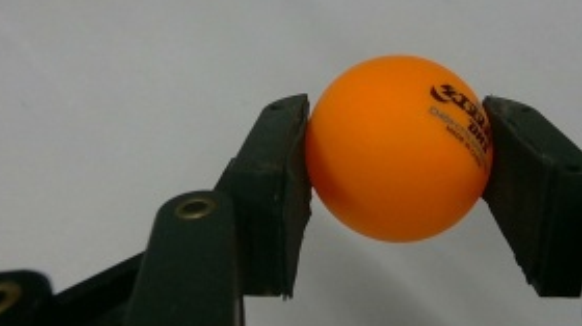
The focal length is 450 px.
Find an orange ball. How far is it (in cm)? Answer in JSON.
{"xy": [398, 136], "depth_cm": 7.7}
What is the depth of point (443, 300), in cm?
15.5
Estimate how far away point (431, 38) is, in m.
0.205
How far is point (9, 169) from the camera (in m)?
0.172
